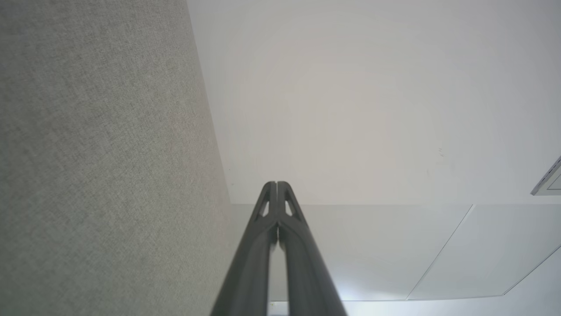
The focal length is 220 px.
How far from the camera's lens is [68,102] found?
0.12m

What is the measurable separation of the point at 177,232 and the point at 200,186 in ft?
0.26

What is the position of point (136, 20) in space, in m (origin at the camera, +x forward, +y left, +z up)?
(0.187, 0.129, 0.115)

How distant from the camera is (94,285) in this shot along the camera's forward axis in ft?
0.47

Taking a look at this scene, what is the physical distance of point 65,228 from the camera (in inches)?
4.83

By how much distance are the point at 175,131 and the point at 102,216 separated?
121 mm

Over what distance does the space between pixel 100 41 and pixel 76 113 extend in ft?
0.19

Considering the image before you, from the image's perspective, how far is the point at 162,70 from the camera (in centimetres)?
22.5

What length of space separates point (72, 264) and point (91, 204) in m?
0.04

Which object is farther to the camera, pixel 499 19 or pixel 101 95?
pixel 499 19

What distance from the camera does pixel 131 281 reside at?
17.7 centimetres

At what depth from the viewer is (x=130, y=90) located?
177 mm

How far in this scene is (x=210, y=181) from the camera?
35.9 cm

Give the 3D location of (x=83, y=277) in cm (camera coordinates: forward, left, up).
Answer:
(13.5, 13.1, -8.5)

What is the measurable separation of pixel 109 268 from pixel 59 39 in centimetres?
15.8

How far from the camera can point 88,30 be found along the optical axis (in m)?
0.14

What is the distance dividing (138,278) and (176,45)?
0.25 meters

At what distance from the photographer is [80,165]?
133 mm

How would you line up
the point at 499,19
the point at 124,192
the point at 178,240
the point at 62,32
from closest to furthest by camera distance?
the point at 62,32 → the point at 124,192 → the point at 178,240 → the point at 499,19

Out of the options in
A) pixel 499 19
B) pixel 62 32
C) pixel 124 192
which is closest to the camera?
pixel 62 32

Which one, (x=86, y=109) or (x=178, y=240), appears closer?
(x=86, y=109)

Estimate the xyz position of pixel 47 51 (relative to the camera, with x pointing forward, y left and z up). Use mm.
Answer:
(112, 131, 55)
